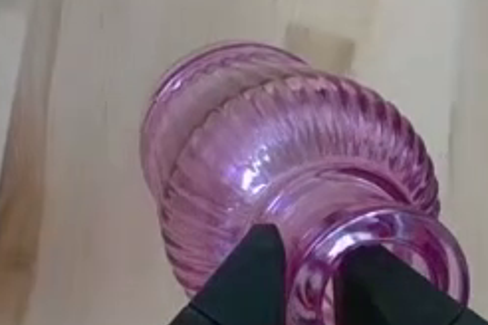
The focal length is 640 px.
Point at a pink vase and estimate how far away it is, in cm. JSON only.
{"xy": [280, 147], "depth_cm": 12.2}
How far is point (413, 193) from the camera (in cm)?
12.5
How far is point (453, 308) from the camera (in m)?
0.07
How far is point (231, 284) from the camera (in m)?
0.08
